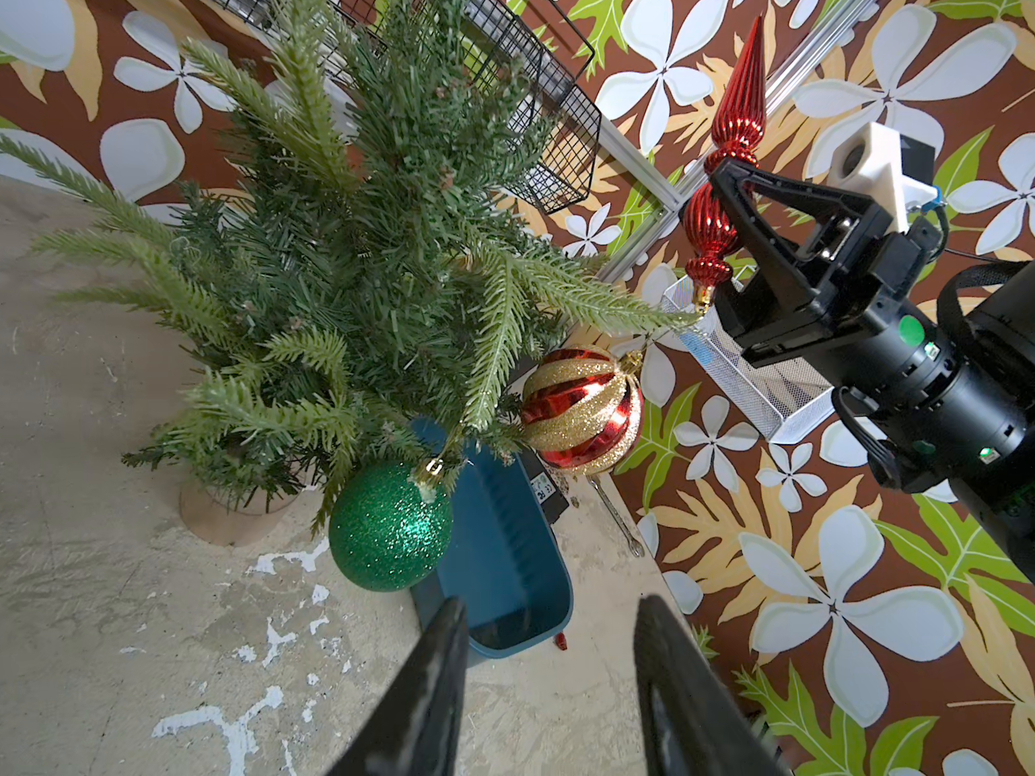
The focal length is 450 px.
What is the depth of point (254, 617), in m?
0.34
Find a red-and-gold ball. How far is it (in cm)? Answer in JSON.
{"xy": [580, 412], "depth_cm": 24.7}
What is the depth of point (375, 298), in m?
0.22
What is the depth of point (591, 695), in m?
0.51
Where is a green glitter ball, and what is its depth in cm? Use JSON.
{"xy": [391, 533], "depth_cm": 19.9}
